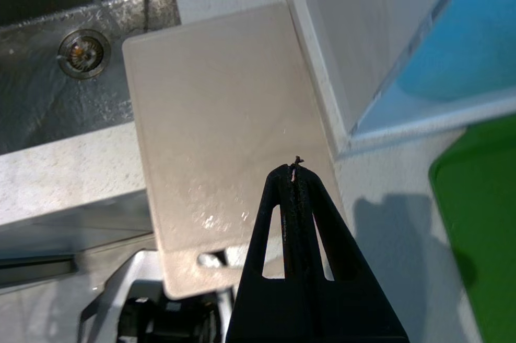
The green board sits 433 mm from the camera.
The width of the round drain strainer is 112 mm.
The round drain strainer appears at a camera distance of 700 mm.
